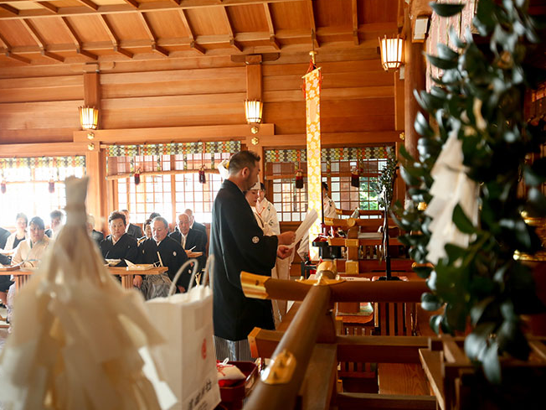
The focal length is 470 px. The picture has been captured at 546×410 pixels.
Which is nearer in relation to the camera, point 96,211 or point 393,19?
point 393,19

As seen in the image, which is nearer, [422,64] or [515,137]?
[515,137]

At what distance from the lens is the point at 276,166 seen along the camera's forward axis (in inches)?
378

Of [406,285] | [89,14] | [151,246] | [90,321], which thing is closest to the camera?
[90,321]

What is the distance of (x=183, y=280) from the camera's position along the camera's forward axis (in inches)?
273

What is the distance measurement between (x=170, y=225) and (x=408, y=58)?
6.21 metres

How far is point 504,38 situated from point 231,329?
2530 millimetres

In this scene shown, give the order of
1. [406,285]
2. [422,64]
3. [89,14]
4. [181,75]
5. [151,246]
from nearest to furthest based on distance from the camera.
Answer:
[406,285] < [422,64] < [151,246] < [89,14] < [181,75]

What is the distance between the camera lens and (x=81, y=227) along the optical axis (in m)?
0.71

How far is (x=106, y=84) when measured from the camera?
33.0ft

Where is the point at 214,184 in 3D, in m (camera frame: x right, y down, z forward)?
(-1.22, -0.44, 9.95)

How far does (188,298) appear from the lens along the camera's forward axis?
100cm

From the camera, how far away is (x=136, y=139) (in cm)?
990

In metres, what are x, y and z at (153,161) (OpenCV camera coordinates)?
(-2.56, -0.93, 10.17)

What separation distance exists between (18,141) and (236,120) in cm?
490

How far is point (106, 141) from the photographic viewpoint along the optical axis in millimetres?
9988

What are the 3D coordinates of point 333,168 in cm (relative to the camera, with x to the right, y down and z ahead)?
(122, -72, 943)

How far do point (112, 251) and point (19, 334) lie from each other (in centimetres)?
600

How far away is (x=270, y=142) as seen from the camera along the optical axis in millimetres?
9389

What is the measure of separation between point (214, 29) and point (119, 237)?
4.70m

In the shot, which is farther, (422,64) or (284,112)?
(284,112)

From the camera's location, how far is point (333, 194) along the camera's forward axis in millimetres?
9508

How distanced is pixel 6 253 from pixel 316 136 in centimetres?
554
